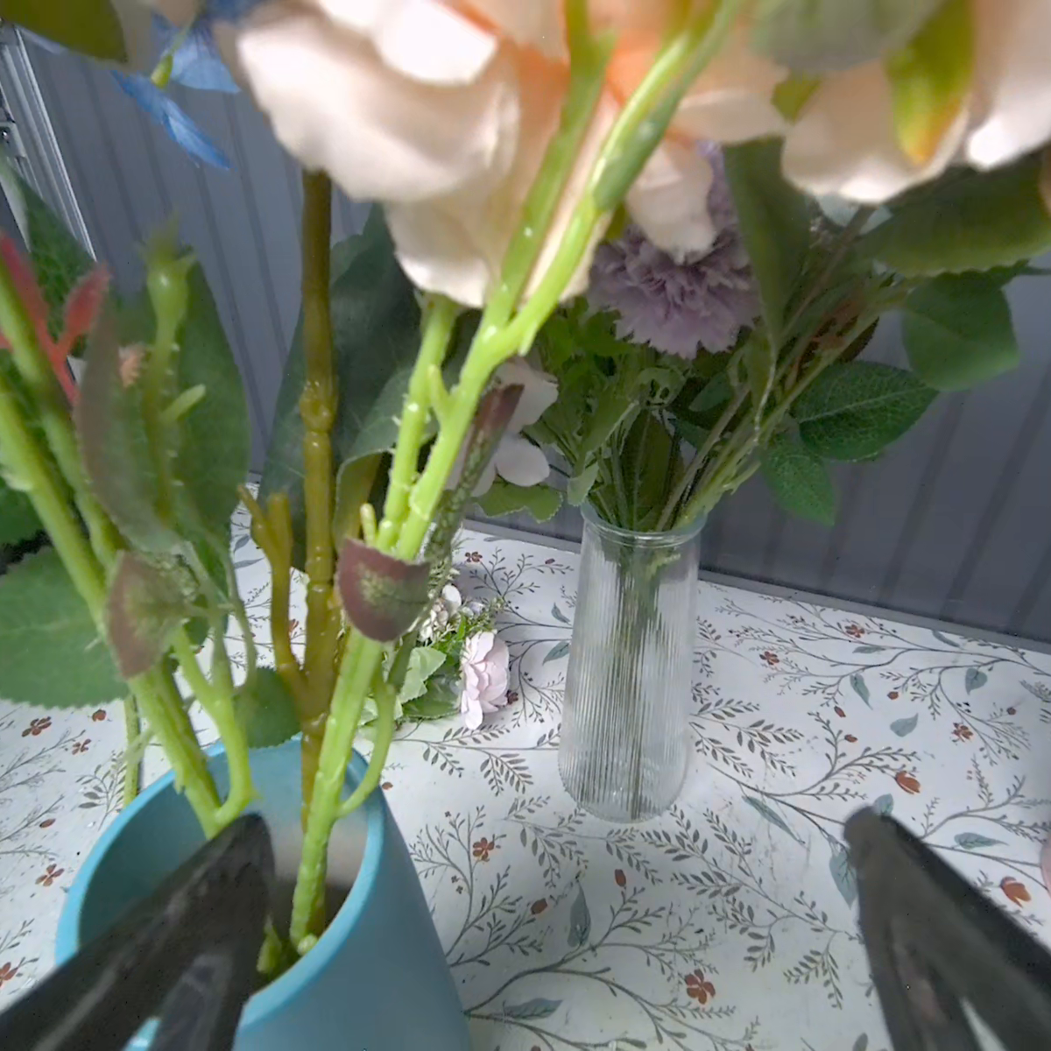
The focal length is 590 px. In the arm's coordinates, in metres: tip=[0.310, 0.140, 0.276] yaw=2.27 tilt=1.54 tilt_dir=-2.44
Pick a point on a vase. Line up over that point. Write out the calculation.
Vase: at (625, 738)
Spot straight below the gripper: below the picture
Offset right in the picture ≈ 0.035 m
Offset up in the picture ≈ 0.189 m
Picture right, in the arm's axes = (cos(yaw), sin(yaw)) = (cos(2.27), sin(2.27)) = (-0.644, 0.765)
Picture up, in the arm's axes = (-sin(yaw), cos(yaw)) = (-0.765, -0.644)
Move = offset right * picture right + offset up * picture up = 0.035 * (-0.644, 0.765) + 0.189 * (-0.765, -0.644) = (-0.167, -0.095) m
New position = tip + move = (0.310, 0.140) + (-0.167, -0.095) = (0.143, 0.045) m
Length of the move = sqrt((-0.167)^2 + (-0.095)^2) = 0.192 m
Lined up before the move (within 0.02 m)? 0.192 >= 0.02, so no
